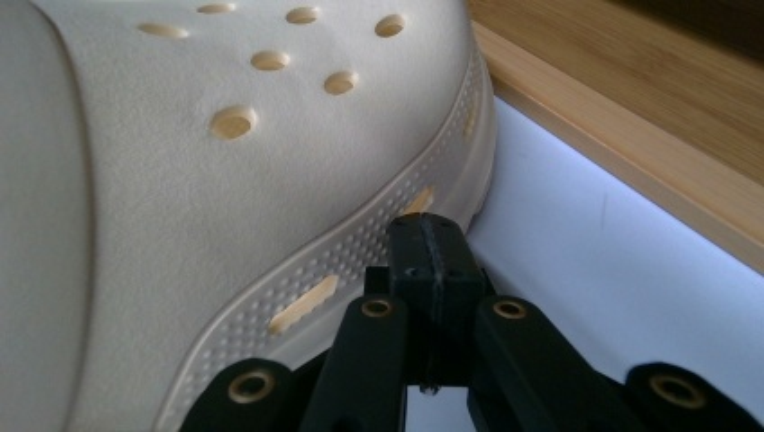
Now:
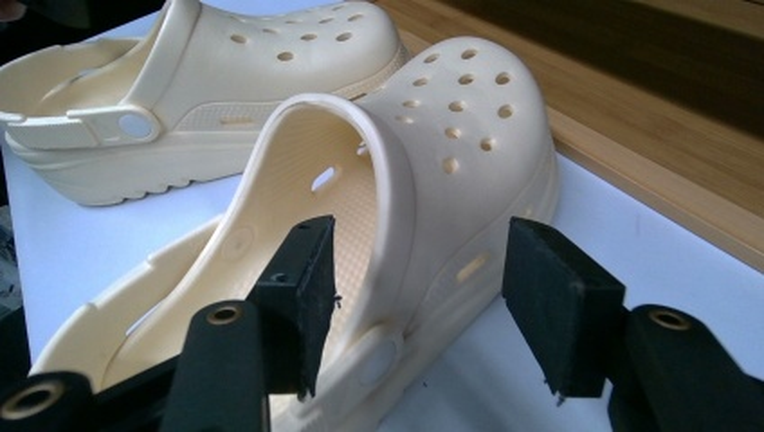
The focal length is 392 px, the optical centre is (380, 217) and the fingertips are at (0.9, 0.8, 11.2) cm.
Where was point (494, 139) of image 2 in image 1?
[358, 73]
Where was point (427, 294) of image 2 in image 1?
[193, 358]
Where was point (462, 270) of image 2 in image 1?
[284, 309]
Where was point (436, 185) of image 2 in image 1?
[176, 163]
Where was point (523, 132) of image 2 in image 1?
[418, 60]
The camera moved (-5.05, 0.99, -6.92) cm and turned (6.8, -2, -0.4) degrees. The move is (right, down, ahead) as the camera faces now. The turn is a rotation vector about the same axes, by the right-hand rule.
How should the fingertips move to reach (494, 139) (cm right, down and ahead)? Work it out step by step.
Same point in image 1: (358, 73)
Lens distortion: small
With the camera's turn undone = (358, 73) rotated by (-6.8, 2, 0.4) degrees = (373, 124)
Disparity in x = 373 - 494 = -121 px
Pixels from centre = 373 - 380 = -7 px
Depth = (focal length · move right - pixels from centre · move ahead) / disparity = (392 · (-5.05) - (-7) · (-6.92)) / (-121) = (-1979.6 - 48.44) / (-121) = -2028.04 / (-121) = 16.8 cm
Right of the camera = (x - centre x) · depth / focal length = (494 - 380) · 16.8 / 392 = 4.9 cm
Down from the camera = (y - centre y) · depth / focal length = (139 - 217) · 16.8 / 392 = -3.3 cm
From the fingertips = (right, down, depth) - fingertips = (4.9, -3.3, 16.8) - (0.9, 0.8, 11.2) = (4.0, -4.1, 5.6) cm
Would closing now pinch that exact spot? no
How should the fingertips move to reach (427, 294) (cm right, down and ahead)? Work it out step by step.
Same point in image 1: (193, 358)
Lens distortion: small
With the camera's turn undone = (193, 358) rotated by (-6.8, 2, 0.4) degrees = (199, 409)
Disparity in x = 199 - 427 = -228 px
Pixels from centre = 199 - 380 = -181 px
Depth = (focal length · move right - pixels from centre · move ahead) / disparity = (392 · (-5.05) - (-181) · (-6.92)) / (-228) = (-1979.6 - 1252.52) / (-228) = -3232.12 / (-228) = 14.2 cm
Right of the camera = (x - centre x) · depth / focal length = (427 - 380) · 14.2 / 392 = 1.7 cm
Down from the camera = (y - centre y) · depth / focal length = (294 - 217) · 14.2 / 392 = 2.8 cm
From the fingertips = (right, down, depth) - fingertips = (1.7, 2.8, 14.2) - (0.9, 0.8, 11.2) = (0.8, 2.0, 3.0) cm
Would closing now pinch that exact spot? no
